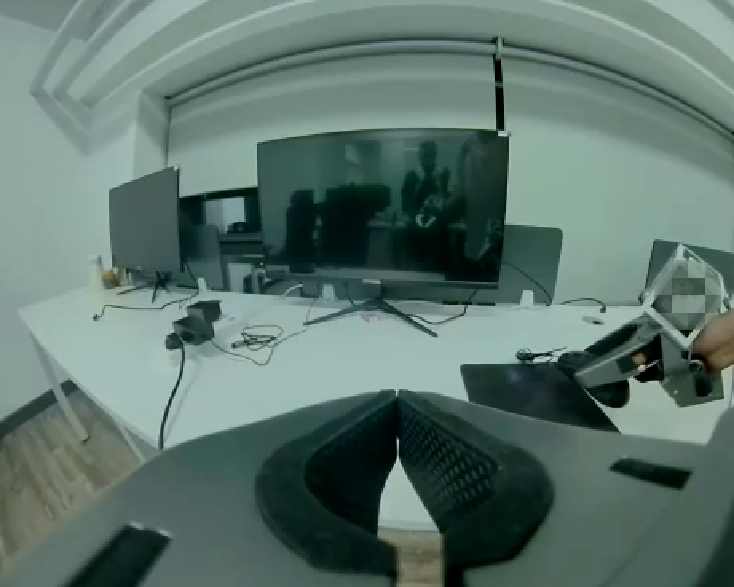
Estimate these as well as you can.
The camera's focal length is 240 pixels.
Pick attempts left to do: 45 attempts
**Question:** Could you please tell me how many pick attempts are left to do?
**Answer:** 45 attempts

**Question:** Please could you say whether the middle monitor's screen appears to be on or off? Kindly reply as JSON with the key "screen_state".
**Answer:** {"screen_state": "off"}

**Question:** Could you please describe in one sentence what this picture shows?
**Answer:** A wide-angle view from above a dark gripper shows a white desk with monitors, cables and a black power adapter or plug-like block on it, while a hand at the right holds another device.

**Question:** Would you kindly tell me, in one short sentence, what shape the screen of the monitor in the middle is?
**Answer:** It is a wide rectangle.

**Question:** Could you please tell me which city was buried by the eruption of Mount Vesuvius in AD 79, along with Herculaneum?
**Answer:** Pompeii

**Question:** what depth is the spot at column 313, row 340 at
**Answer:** 0.555 meters

